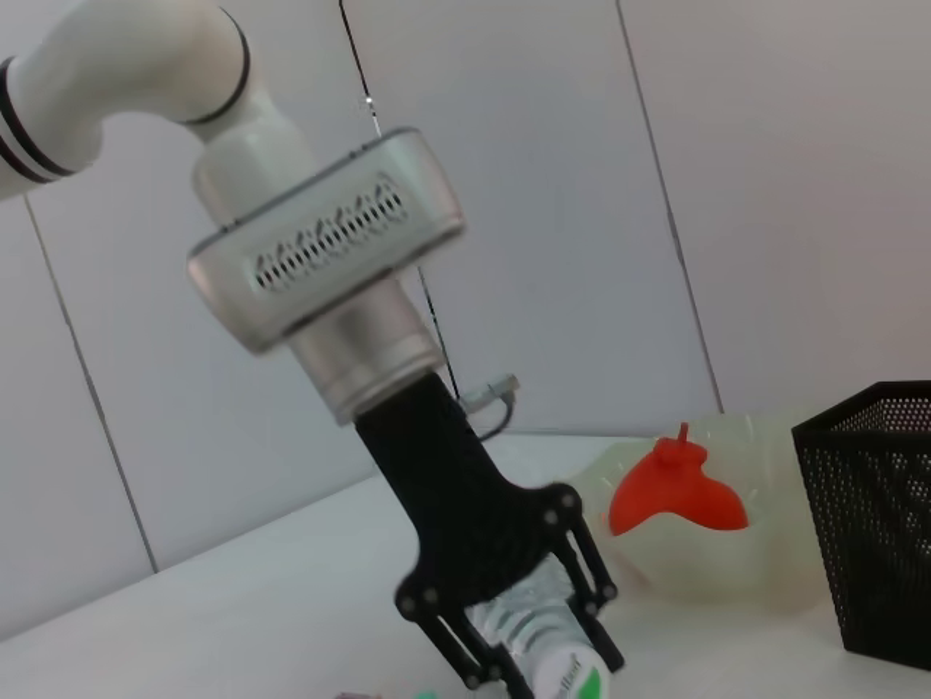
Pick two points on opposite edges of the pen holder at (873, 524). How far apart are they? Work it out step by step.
Actual size ≈ 12.1 cm
Opposite edges: (861, 392), (861, 654)
Apparent size = 654 - 392 = 262 px
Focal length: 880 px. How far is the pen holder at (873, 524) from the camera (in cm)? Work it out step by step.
Distance from the camera = focal length × actual size / apparent size = 880 × 12.1 / 262 = 40.6 cm
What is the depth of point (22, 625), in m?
0.844
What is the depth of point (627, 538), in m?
0.489
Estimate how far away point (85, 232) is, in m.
0.887
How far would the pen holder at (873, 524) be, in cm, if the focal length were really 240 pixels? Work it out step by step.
Distance from the camera = focal length × actual size / apparent size = 240 × 12.1 / 262 = 11.1 cm
